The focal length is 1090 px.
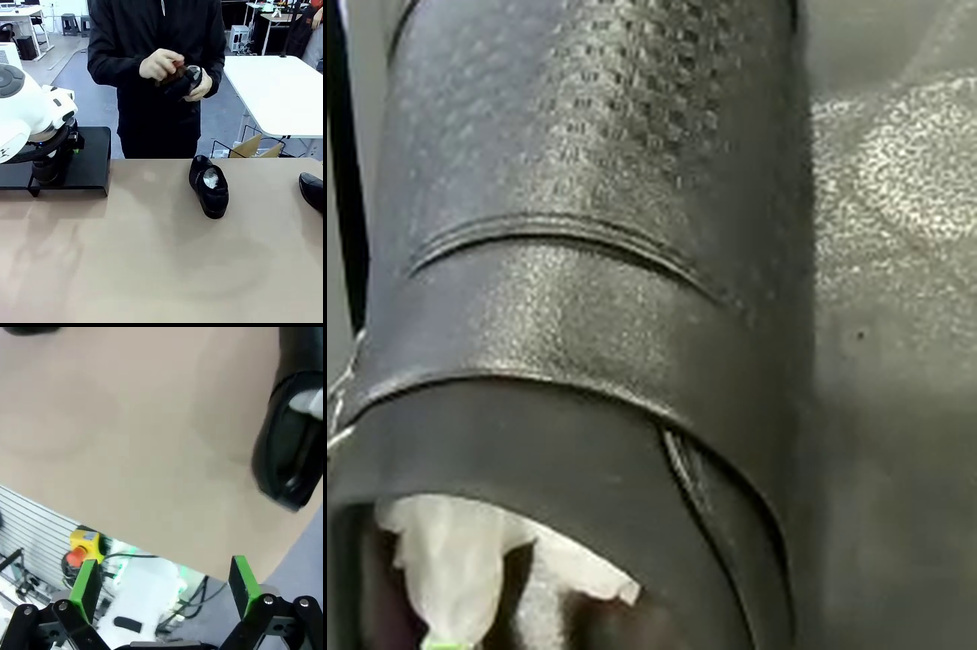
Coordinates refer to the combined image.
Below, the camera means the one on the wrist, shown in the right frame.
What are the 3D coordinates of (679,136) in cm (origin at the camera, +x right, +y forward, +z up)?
(0.4, 16.7, 2.9)

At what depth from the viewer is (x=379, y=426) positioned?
14.2 centimetres

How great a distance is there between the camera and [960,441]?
8.68 inches

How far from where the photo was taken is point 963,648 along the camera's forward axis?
0.724 ft

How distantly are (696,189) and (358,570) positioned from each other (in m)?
0.08

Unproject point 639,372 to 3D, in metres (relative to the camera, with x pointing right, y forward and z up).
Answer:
(-0.002, 0.144, -0.006)

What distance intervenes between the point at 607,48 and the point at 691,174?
27mm

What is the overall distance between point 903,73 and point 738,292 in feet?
0.28

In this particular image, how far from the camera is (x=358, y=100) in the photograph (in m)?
0.25

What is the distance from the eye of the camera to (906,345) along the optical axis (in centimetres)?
22.3

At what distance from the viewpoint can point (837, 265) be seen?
226 mm

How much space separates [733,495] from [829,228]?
93mm

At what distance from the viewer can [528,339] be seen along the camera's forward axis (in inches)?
5.64

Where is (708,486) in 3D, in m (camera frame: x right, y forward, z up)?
(0.007, 0.145, -0.022)

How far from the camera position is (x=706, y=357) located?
15.2 cm

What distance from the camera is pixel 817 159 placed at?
22.6cm

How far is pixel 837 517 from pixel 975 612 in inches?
1.44
